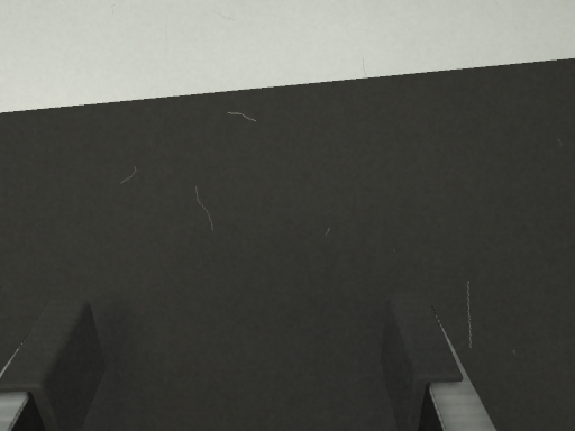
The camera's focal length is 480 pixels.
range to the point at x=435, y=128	16.1 cm
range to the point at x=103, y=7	14.2 cm
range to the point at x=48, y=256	13.3 cm
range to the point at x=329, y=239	15.1 cm
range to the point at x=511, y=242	16.4 cm
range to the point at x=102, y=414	13.4 cm
